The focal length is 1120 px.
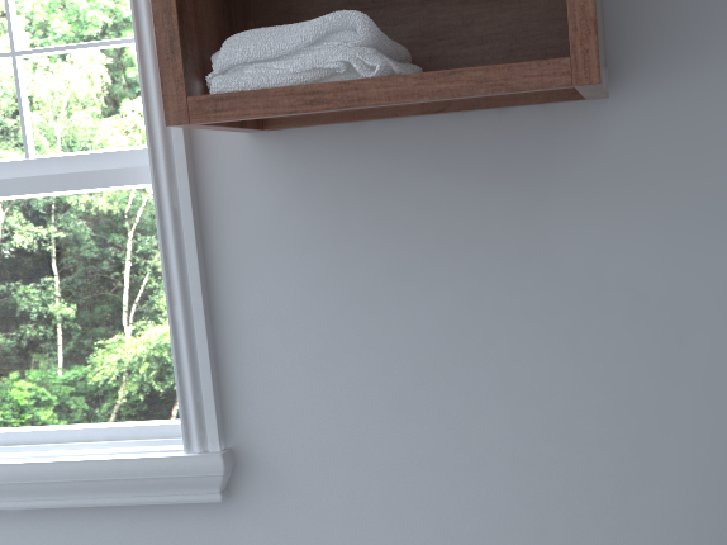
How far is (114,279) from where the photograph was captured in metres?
14.1

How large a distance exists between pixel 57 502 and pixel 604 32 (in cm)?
134

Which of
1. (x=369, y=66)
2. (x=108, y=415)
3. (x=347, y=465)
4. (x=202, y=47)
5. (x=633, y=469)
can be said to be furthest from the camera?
(x=108, y=415)

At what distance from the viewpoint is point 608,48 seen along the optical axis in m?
1.89

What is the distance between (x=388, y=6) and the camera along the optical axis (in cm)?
196

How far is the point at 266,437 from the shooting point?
2.11m

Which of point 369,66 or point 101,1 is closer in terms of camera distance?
point 369,66

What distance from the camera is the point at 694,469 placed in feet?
6.30

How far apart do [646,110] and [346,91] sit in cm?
56

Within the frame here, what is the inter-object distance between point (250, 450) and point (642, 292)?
786 mm

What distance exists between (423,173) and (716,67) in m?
0.53

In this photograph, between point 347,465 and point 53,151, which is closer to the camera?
point 347,465

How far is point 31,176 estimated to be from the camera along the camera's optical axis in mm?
2219

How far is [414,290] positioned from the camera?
2.02m

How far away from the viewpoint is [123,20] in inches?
577

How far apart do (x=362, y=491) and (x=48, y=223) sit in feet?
41.6

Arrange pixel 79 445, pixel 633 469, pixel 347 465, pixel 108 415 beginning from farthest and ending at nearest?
pixel 108 415, pixel 79 445, pixel 347 465, pixel 633 469

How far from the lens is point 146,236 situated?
14236 millimetres

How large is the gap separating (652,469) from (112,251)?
41.9 feet

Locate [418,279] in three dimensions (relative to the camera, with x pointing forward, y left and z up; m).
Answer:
(2.01, -0.10, -0.01)

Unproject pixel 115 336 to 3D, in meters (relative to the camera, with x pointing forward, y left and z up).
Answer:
(14.05, 3.02, -0.79)

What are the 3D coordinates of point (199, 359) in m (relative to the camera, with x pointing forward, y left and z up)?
(2.10, 0.30, -0.16)

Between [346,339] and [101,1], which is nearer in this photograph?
[346,339]
